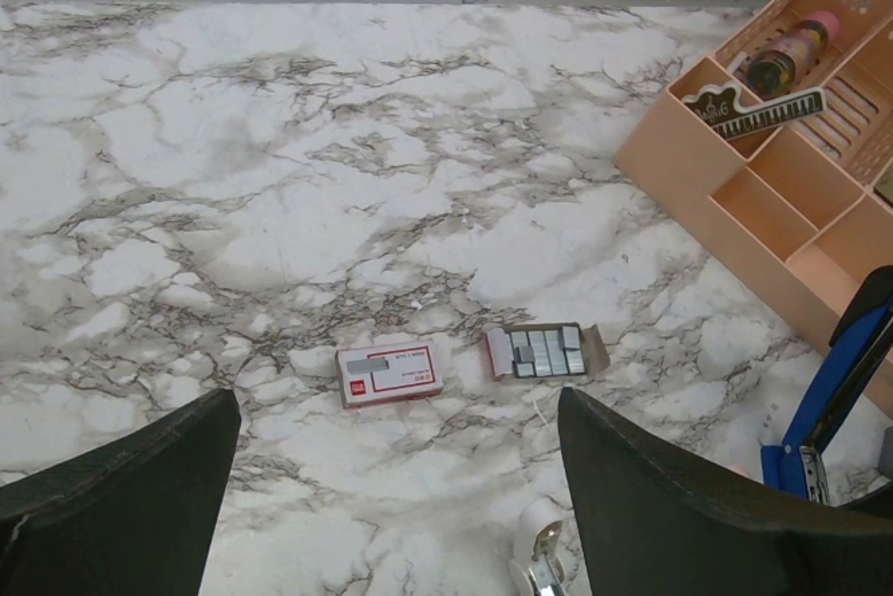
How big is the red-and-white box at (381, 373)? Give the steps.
True size ~ 6.6 cm
Edges: (340, 379), (437, 367)
Size in pixels = sqrt((437 - 340)**2 + (379 - 367)**2) = 98 px
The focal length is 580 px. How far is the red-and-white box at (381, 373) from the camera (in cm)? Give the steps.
Depth = focal length * true size / size in pixels = 580 * 6.6 / 98 = 39.1 cm
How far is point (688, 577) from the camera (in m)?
0.078
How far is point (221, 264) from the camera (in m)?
0.413
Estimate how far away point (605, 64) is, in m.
0.560
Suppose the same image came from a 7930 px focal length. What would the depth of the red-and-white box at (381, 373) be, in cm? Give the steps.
Depth = focal length * true size / size in pixels = 7930 * 6.6 / 98 = 534.1 cm
